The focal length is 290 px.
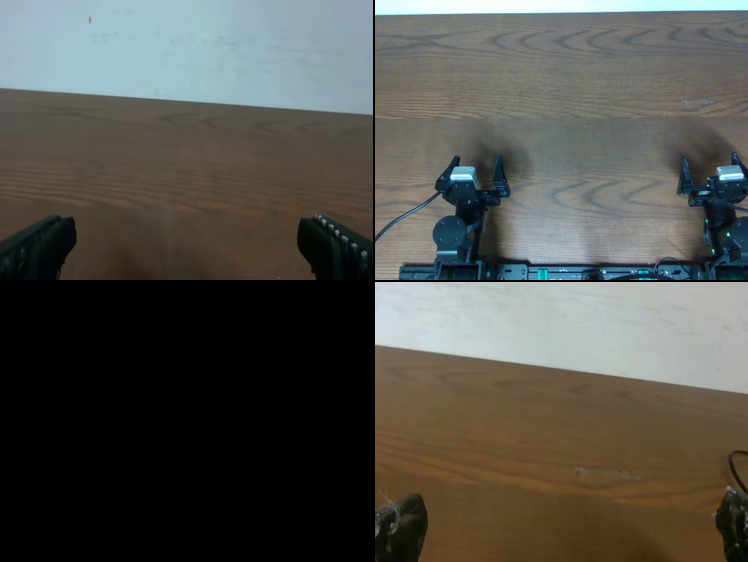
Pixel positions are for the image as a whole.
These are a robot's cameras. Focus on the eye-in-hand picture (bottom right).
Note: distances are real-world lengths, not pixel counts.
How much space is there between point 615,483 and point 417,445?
0.809ft

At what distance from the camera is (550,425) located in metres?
0.430

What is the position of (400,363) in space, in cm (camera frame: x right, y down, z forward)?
(-30.7, -11.3, 55.4)

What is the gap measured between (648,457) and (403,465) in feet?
0.998

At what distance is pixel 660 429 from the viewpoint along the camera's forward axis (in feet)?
1.484

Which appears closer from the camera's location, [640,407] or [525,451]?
[525,451]

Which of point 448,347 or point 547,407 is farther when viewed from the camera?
point 448,347

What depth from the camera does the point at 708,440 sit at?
44.2cm

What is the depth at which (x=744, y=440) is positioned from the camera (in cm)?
45.3

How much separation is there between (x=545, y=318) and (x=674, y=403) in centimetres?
29.4

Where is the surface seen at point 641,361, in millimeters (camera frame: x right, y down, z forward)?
(166, -124, 592)

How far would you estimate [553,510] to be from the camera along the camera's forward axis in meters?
0.302

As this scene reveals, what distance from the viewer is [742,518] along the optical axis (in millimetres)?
81

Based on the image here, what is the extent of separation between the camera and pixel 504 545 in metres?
0.265

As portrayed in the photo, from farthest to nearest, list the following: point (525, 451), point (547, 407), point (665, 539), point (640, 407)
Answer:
point (640, 407), point (547, 407), point (525, 451), point (665, 539)

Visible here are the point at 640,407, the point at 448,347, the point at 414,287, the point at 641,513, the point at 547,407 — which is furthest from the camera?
the point at 448,347

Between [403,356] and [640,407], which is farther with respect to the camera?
[403,356]

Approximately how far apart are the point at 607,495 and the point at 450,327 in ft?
1.522

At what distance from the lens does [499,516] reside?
0.290m

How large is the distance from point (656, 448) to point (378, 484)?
1.126 ft

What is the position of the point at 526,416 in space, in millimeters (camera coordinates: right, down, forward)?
(-53, -8, 444)

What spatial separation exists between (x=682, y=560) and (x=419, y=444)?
323 mm

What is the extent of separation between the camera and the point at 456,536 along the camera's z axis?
268 millimetres
